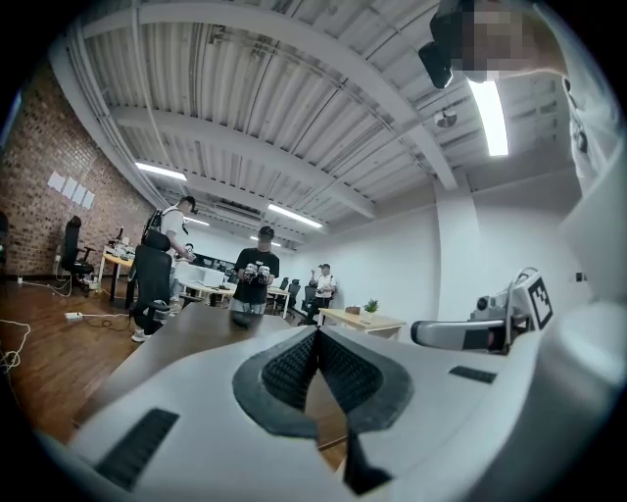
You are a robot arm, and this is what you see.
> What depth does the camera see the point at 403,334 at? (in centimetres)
193.5 centimetres
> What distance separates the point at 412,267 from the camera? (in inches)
82.9 inches
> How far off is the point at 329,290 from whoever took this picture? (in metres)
3.220 metres
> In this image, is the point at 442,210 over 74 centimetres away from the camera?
yes
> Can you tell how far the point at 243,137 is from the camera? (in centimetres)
169.5 centimetres
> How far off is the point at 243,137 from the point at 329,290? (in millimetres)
3237 millimetres
